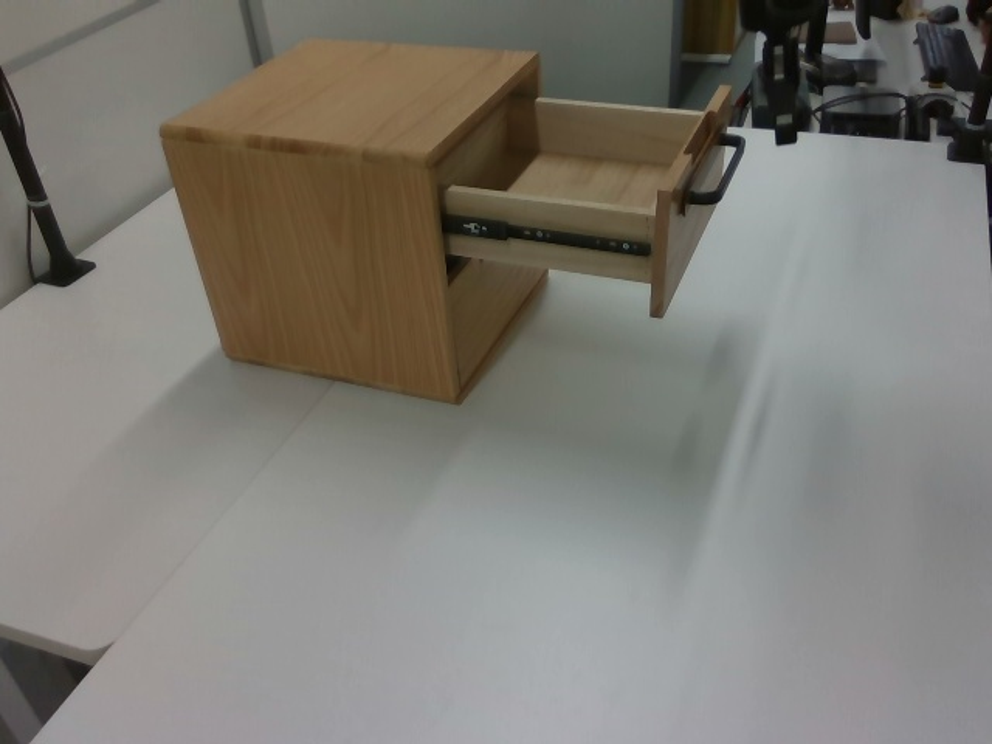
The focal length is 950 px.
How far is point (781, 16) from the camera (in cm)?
92.6
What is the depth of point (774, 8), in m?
0.923
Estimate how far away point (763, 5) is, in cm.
92.6
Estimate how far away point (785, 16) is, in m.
0.926
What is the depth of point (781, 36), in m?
0.936
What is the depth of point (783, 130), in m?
1.013
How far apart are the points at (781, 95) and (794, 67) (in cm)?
3.6
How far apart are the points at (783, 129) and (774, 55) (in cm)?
9.1
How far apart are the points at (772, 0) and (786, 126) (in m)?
0.138
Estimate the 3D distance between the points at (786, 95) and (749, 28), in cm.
7.6
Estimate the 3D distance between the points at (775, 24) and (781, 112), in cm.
10.1
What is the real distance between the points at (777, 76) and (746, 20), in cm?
6.7
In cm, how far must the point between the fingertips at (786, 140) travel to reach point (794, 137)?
1.2
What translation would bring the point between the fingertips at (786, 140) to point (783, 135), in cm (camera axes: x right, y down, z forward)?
-0.8, -0.1, -1.5
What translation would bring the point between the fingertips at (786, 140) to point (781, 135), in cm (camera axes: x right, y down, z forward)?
-1.0, -0.1, -1.5
